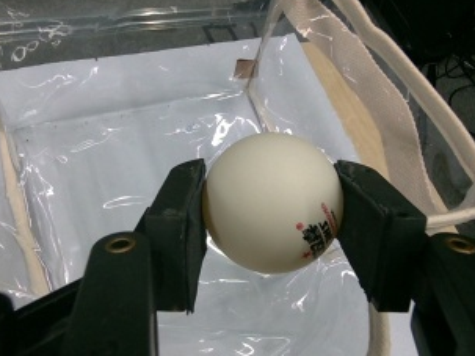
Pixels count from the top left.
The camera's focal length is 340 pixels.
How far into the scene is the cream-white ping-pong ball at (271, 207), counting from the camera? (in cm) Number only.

7.9

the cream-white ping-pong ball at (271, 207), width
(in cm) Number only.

3.5

